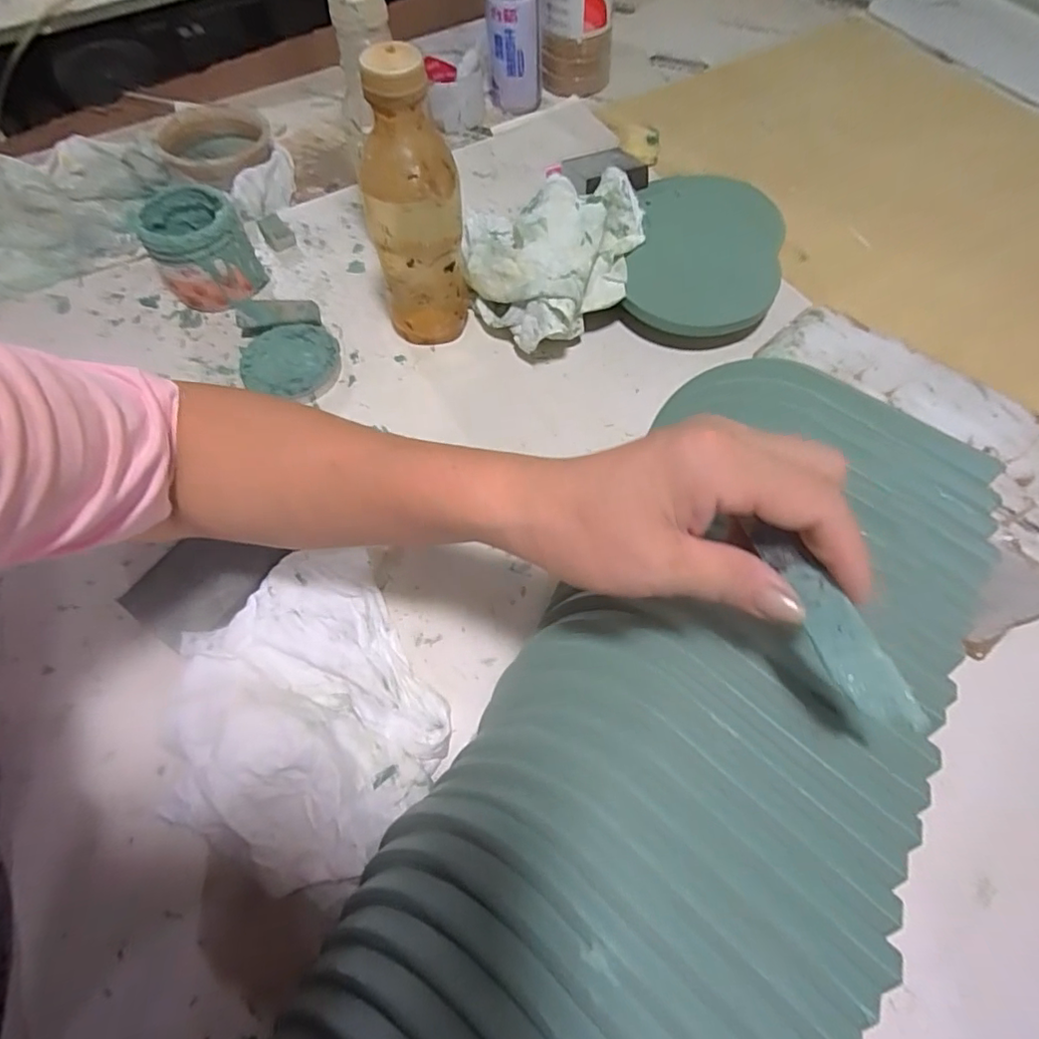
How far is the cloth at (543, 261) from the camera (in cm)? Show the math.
Opposite edges: (554, 172), (554, 342)
Actual span ~ 15.0 cm
Span in the image = 342 - 172 = 170 px
Focal length ~ 570 px
Distance = focal length * actual span / span in the image = 570 * 15.0 / 170 = 50.3 cm
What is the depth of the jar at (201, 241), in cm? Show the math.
Opposite edges: (169, 187), (229, 309)
Actual span ~ 12.7 cm
Span in the image = sqrt((229 - 169)**2 + (309 - 187)**2) = 136 px
Distance = focal length * actual span / span in the image = 570 * 12.7 / 136 = 53.2 cm
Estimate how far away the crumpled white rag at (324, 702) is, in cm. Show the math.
Opposite edges: (307, 552), (307, 889)
Actual span ~ 20.2 cm
Span in the image = 889 - 552 = 337 px
Distance = focal length * actual span / span in the image = 570 * 20.2 / 337 = 34.2 cm
